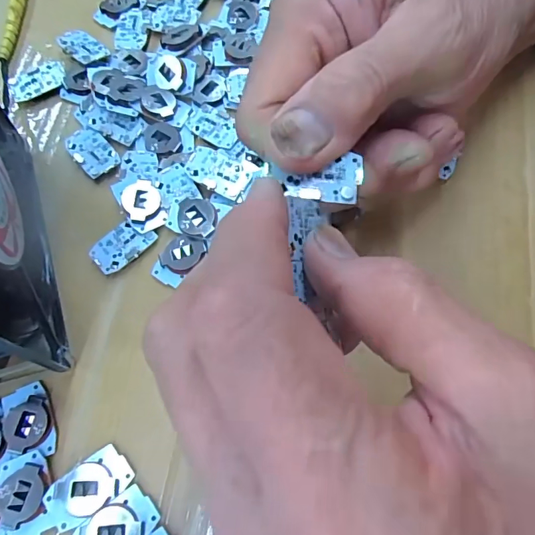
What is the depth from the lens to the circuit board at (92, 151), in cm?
21.2
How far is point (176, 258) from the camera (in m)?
0.191
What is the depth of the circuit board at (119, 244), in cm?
19.5
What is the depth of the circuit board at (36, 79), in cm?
22.8
